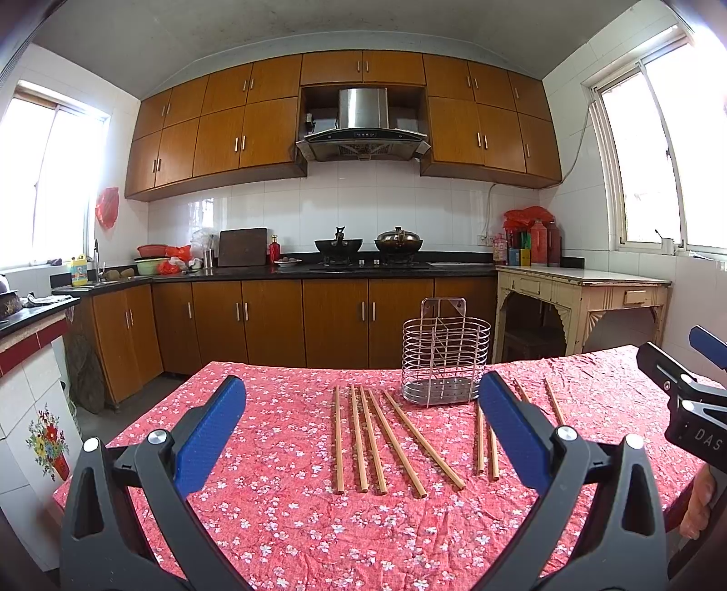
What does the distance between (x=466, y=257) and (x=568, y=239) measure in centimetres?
87.3

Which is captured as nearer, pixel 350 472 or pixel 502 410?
pixel 502 410

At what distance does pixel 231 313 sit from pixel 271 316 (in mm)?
266

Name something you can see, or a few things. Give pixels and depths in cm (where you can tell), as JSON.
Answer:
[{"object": "red flowered tablecloth", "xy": [282, 522], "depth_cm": 19.6}, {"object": "empty wire utensil holder", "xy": [445, 358]}, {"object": "tiled counter", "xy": [27, 328]}]

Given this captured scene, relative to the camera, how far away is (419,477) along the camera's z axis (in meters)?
0.267

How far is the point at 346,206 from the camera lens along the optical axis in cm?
205.0

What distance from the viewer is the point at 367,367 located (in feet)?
5.426

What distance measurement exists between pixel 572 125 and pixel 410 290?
182.1 cm

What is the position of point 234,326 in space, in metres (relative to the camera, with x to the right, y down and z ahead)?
(-0.789, 0.188, 1.597)

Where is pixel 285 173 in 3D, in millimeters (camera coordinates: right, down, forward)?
(-568, -898, 1874)

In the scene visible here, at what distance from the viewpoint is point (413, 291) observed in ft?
5.173

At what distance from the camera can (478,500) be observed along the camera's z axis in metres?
0.216

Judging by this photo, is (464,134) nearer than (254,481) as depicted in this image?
No

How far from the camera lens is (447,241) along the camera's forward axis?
82.41 inches

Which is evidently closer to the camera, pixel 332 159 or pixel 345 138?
pixel 345 138

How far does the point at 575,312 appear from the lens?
2.666 feet

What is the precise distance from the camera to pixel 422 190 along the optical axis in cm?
203.6

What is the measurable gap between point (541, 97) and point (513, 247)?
4.567 feet
